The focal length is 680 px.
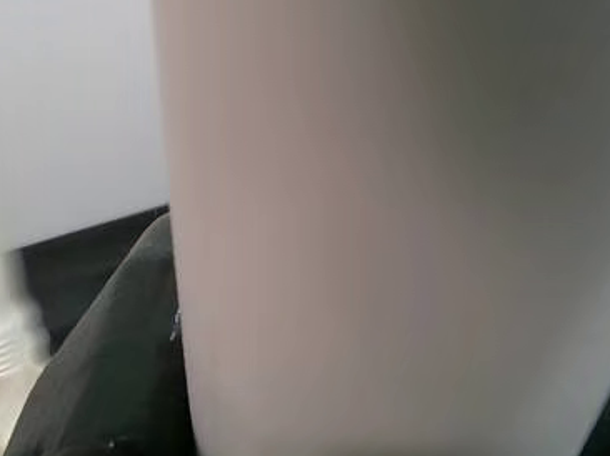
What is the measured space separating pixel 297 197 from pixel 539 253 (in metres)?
0.020

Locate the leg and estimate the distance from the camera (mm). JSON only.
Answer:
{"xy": [409, 162], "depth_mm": 51}

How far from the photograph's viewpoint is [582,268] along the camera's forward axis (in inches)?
2.19

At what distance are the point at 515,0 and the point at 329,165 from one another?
0.018 m

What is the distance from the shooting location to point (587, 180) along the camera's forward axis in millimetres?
51

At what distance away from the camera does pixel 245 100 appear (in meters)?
0.053

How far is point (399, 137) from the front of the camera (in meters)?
0.050

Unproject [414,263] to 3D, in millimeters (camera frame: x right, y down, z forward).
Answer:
(9, 3, 56)

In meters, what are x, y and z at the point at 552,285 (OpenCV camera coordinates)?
(0.020, 0.005, 0.056)

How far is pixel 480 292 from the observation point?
0.057 meters

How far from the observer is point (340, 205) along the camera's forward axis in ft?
0.178

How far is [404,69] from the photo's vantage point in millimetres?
48

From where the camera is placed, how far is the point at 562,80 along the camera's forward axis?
47 mm
